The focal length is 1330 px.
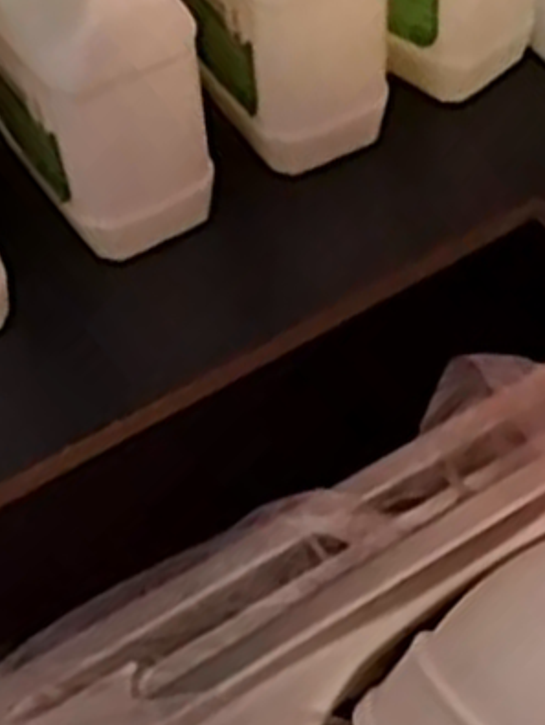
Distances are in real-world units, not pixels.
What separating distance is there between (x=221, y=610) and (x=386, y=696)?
0.086 meters

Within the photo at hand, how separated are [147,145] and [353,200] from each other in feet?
0.526

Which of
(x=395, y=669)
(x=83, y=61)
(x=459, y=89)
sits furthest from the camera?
(x=459, y=89)

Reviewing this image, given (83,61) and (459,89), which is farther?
(459,89)

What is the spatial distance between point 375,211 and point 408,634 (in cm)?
31.2

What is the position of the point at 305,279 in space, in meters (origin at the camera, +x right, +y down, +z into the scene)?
(0.020, -0.048, 0.796)

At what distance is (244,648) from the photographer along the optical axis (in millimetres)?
558

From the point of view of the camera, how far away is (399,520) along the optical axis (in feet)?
1.960

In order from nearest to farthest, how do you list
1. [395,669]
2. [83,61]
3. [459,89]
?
[395,669] → [83,61] → [459,89]

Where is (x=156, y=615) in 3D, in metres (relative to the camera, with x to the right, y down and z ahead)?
(-0.050, 0.110, 0.574)

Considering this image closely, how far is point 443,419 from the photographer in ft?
1.903

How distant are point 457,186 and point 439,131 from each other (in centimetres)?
3.6

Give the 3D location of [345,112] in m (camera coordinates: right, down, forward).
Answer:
(0.039, -0.130, 0.715)

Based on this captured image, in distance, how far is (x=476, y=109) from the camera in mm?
771

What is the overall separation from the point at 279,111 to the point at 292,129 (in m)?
0.012

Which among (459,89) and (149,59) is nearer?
(149,59)

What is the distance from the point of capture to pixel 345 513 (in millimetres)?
596

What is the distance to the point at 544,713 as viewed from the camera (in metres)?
0.510

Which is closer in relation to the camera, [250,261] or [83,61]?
[83,61]

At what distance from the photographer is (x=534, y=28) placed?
2.451 ft

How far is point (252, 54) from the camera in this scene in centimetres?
68.4

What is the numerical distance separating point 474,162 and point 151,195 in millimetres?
205

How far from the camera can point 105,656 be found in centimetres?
56.5
